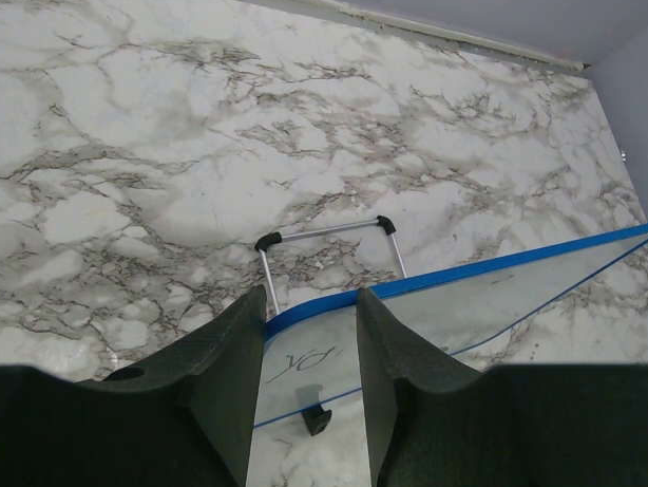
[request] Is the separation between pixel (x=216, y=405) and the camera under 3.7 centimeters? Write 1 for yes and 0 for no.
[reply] 0
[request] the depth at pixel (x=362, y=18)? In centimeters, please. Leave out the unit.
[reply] 54.4
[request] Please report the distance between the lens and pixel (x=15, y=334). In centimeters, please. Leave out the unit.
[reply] 28.1
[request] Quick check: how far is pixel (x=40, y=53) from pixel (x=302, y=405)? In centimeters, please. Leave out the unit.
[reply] 35.9
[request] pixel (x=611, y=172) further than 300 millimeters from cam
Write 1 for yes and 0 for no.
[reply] 1
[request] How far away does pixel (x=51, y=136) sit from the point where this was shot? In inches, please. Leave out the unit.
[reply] 13.0
